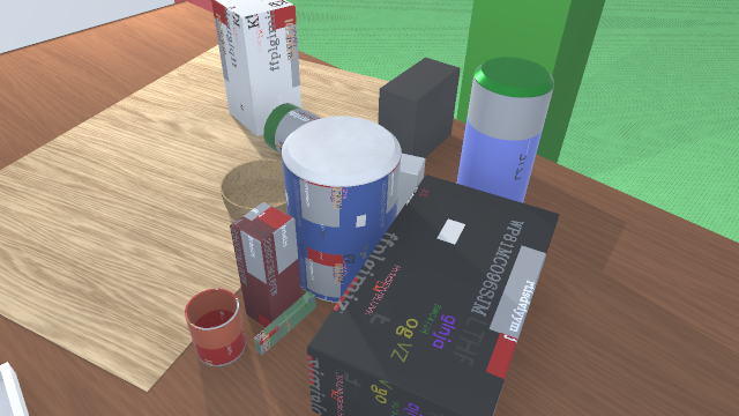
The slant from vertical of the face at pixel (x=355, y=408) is 0°.
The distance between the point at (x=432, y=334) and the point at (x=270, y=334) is 11.3 cm.
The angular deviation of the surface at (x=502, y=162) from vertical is 0°.
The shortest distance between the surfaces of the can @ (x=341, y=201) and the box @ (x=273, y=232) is 1.0 cm.
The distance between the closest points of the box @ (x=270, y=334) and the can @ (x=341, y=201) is 0.4 cm.
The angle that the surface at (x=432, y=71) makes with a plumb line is 90°.
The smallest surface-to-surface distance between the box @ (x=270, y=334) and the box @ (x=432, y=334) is 3.7 cm.
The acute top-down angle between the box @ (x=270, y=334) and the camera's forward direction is 37°.
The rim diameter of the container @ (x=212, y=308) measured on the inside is 2.9 cm.
